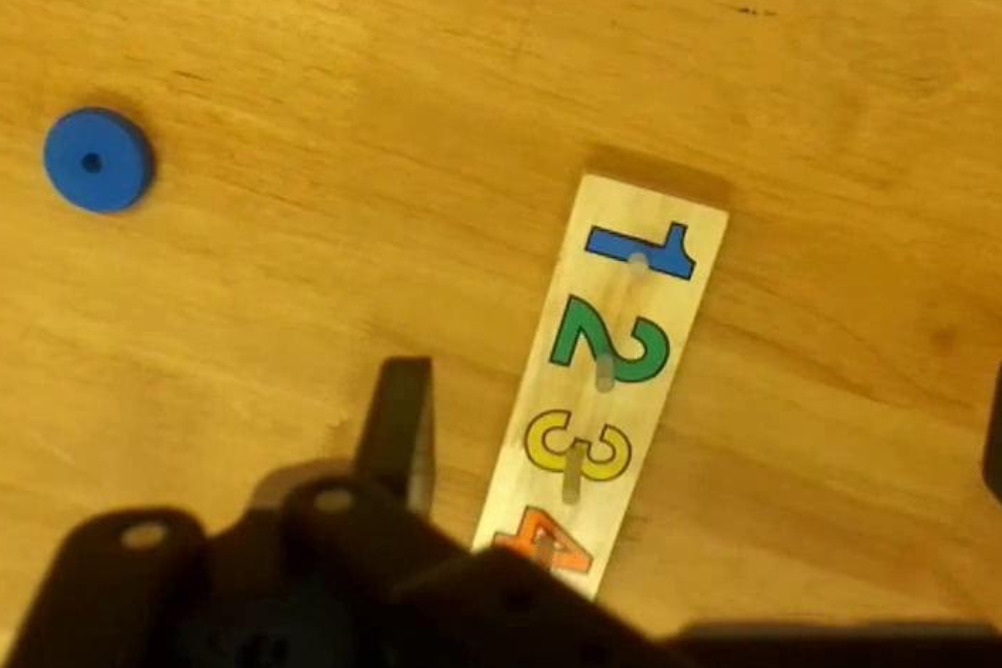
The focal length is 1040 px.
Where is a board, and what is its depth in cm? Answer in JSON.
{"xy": [565, 399], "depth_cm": 40.9}
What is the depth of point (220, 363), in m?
0.419
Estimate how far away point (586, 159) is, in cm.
38.0
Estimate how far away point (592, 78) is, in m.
0.370
